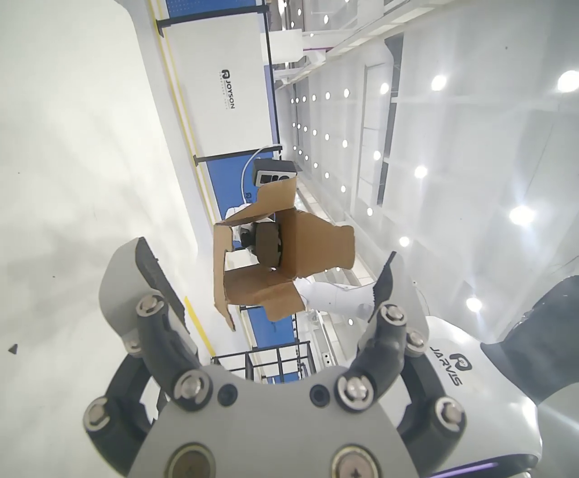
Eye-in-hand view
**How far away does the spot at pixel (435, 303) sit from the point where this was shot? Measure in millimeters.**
Somewhere near 4415 millimeters.

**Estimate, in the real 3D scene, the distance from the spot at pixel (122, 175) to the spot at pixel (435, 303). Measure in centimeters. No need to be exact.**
561 centimeters

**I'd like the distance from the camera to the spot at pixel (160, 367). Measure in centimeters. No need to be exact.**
Its depth is about 6 centimeters.

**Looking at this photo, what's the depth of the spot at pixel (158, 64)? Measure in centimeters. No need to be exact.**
I'd say 205 centimeters.

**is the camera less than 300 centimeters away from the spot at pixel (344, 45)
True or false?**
false

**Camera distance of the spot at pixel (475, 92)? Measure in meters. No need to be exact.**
Approximately 3.03 meters.

